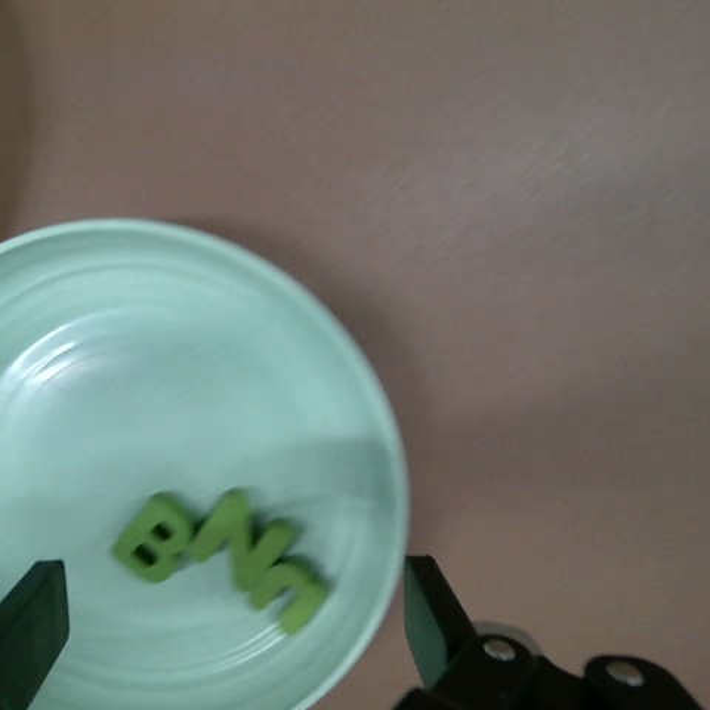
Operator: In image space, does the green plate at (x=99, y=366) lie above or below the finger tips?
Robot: In the picture, the green plate at (x=99, y=366) is above the finger tips.
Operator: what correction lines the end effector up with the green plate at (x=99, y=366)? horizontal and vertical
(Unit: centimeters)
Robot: Roughly 5.5 cm left and 5.0 cm up.
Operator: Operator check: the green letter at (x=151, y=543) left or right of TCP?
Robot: Hmm, left.
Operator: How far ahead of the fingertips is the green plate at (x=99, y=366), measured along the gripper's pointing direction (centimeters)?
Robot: The green plate at (x=99, y=366): 5.9 cm.
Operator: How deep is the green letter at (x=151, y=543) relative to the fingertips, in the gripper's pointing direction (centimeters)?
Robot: 5.2 cm ahead.
